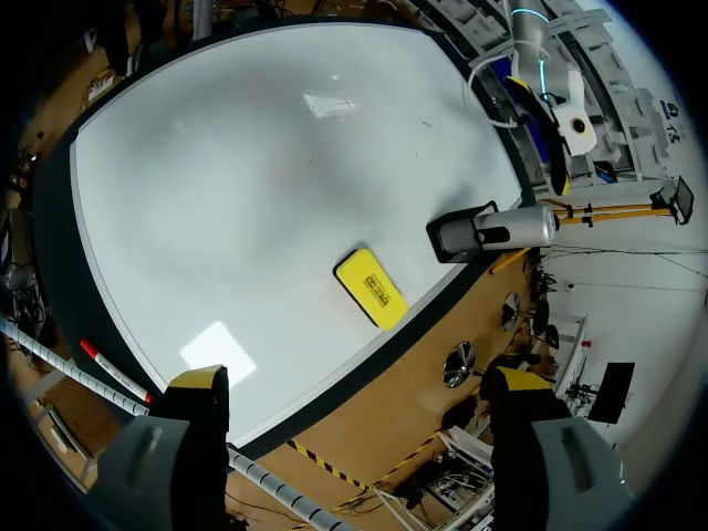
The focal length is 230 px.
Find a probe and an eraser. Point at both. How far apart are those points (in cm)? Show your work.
Probe: pixel (502, 229), depth ≈ 24.4 cm
Eraser: pixel (371, 288), depth ≈ 29.2 cm
Difference in the image plane ≈ 17.6 cm
Depth difference = 29.2 − 24.4 = 4.8 cm
Straight-line distance = √(difference in the image plane² + depth difference²) = √(17.6² + 4.8²) = 18.2 cm
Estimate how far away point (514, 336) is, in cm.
195.6
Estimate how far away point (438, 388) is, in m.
1.47
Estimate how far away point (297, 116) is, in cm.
26.7
